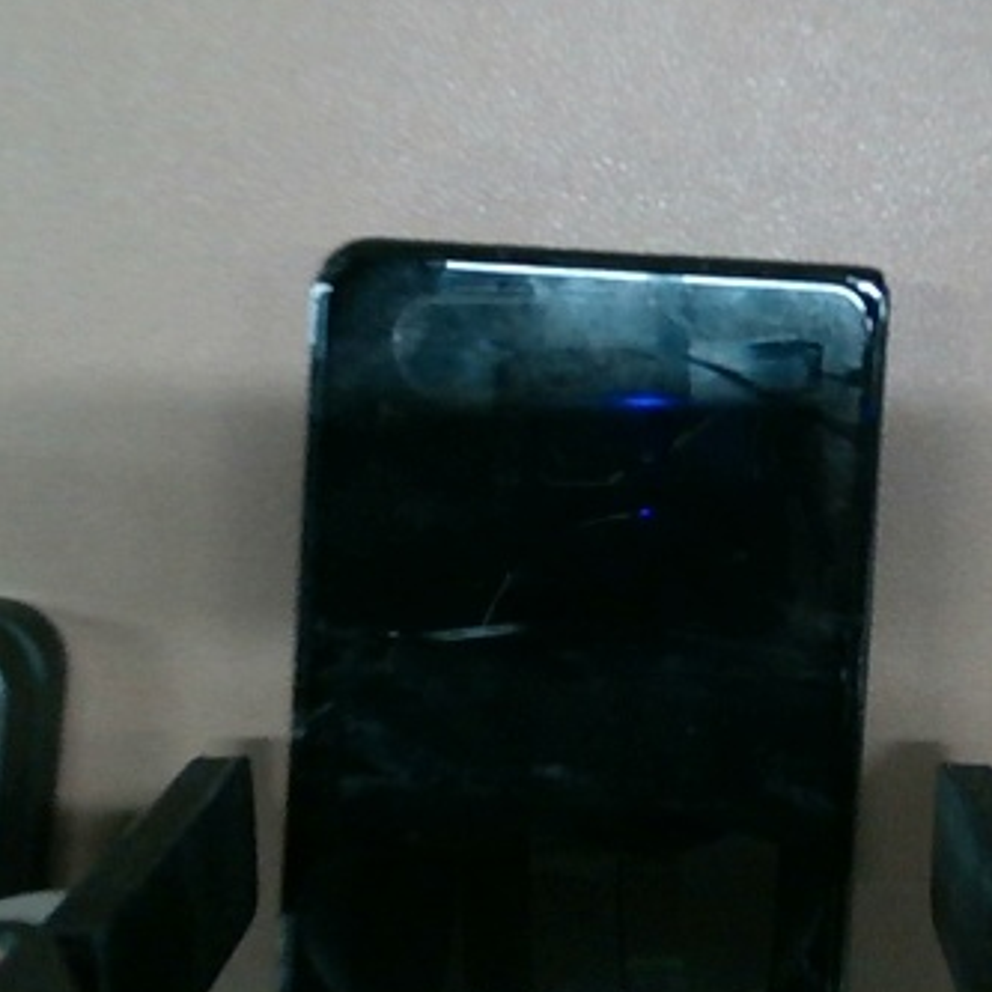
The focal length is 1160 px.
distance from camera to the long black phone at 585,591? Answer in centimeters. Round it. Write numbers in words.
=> fourteen centimetres
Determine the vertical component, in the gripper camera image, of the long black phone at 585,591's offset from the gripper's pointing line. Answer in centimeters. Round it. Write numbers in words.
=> up by four centimetres
